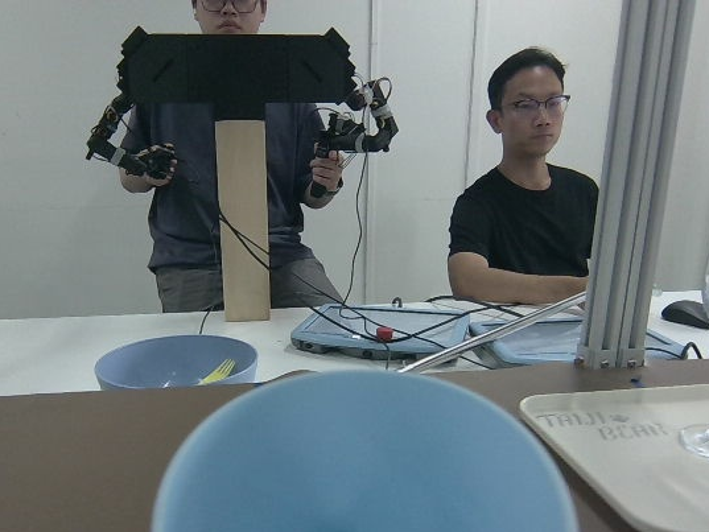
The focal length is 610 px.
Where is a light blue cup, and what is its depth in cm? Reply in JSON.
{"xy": [336, 500], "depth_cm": 20.7}
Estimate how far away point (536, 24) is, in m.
2.42
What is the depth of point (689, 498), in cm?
44.2
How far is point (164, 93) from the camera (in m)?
1.13
